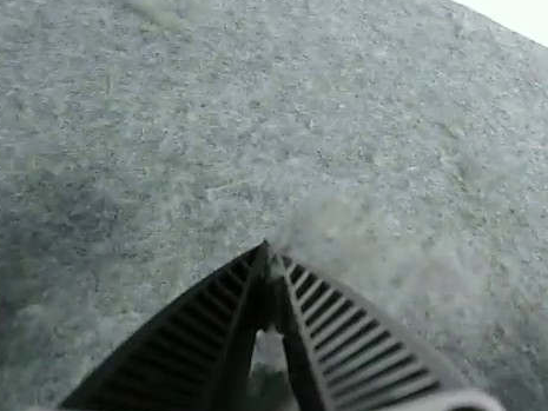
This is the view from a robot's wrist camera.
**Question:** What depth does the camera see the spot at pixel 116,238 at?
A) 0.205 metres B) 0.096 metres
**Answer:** A) 0.205 metres

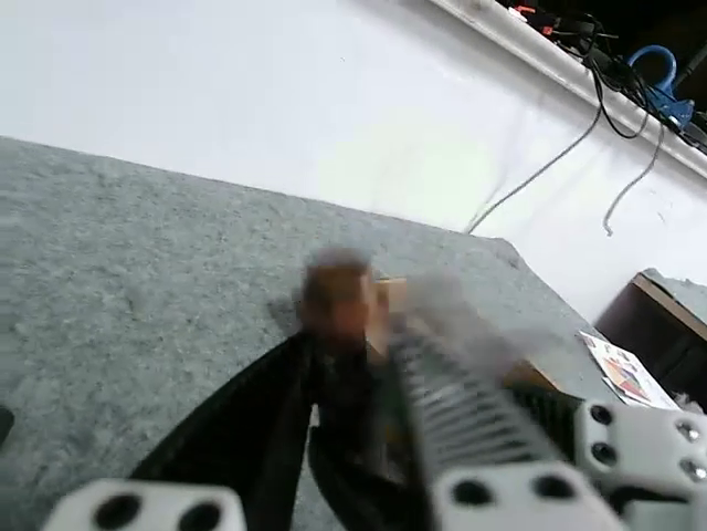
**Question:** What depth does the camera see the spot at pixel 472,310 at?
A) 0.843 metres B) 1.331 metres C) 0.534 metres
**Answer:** C) 0.534 metres

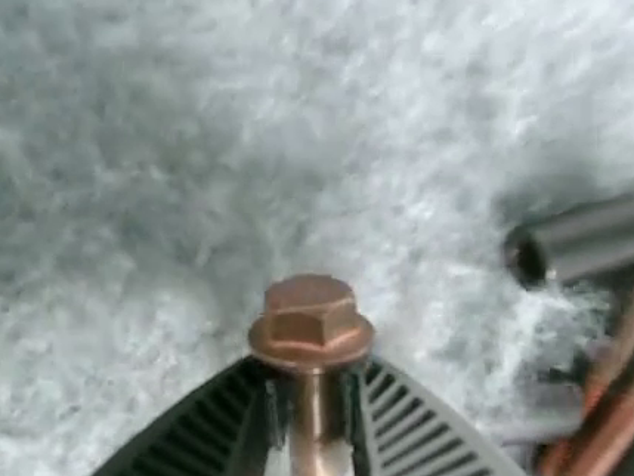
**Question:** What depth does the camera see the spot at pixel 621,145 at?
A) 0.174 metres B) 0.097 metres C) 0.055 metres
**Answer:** A) 0.174 metres

